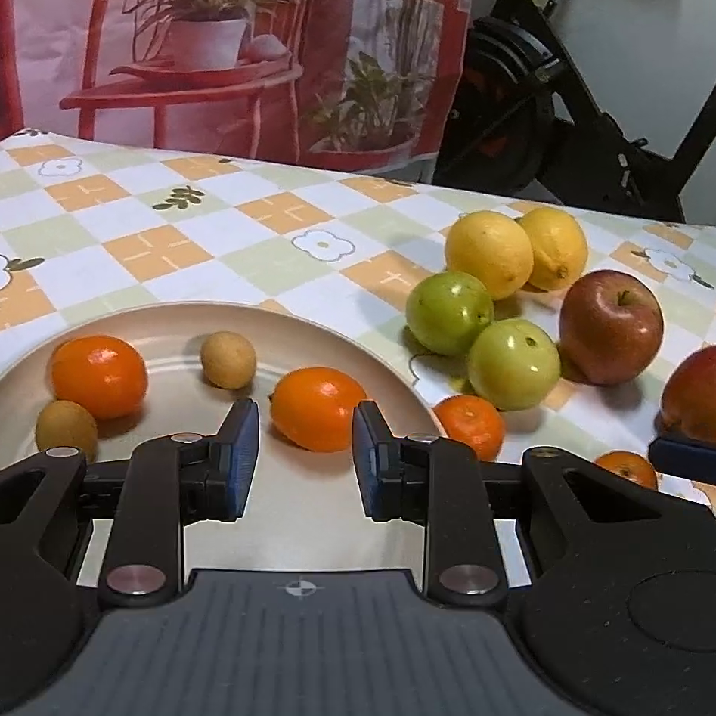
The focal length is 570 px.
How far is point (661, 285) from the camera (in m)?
0.41
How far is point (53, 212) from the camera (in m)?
0.40
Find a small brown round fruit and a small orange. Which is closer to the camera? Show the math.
Small brown round fruit: pixel (227, 354), depth ~ 25.7 cm
Small orange: pixel (314, 401), depth ~ 22.7 cm
Comparison: 22.7 < 25.7
Closer: small orange
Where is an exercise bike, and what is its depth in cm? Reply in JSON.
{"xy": [503, 135], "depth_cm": 138.2}
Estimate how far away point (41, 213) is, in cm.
39.5
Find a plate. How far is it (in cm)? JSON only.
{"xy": [302, 521], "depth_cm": 21.1}
